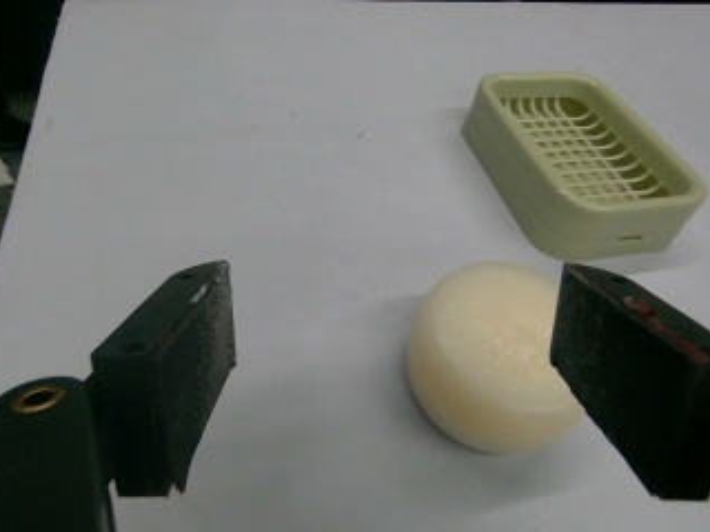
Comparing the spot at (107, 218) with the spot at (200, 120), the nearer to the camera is the spot at (107, 218).
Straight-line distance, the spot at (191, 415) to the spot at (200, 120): 23.4 centimetres.
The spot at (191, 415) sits 7.8 centimetres from the camera.
